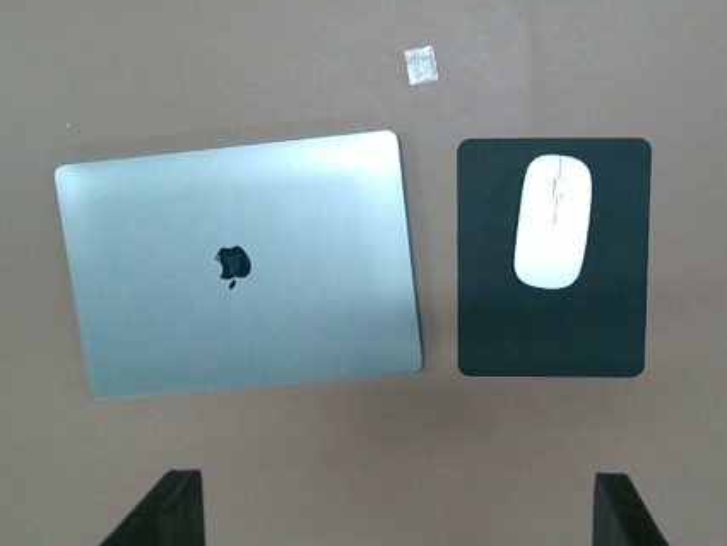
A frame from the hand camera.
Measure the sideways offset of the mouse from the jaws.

That's 4.2 inches to the right.

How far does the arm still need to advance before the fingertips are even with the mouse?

16.0 inches or so.

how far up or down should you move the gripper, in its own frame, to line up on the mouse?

2.4 inches up in the tool frame.

